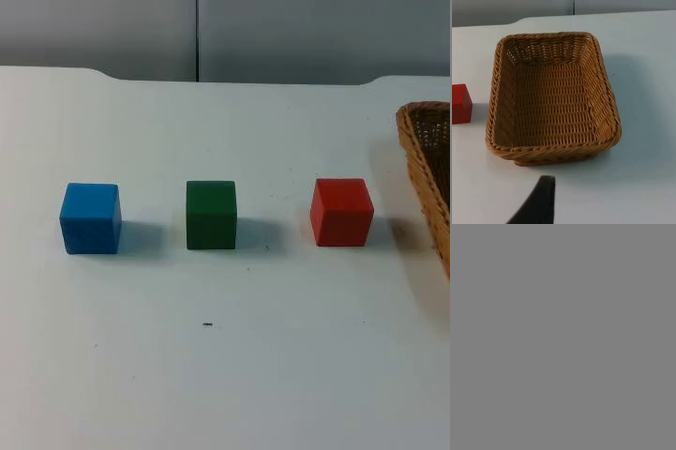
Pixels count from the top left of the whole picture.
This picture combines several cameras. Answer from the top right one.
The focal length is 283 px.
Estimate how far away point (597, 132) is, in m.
0.49
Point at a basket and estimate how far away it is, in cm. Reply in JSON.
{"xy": [550, 95], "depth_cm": 55.6}
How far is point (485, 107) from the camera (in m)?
0.54
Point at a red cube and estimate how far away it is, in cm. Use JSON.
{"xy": [452, 104], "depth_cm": 47.8}
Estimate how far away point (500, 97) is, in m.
0.47
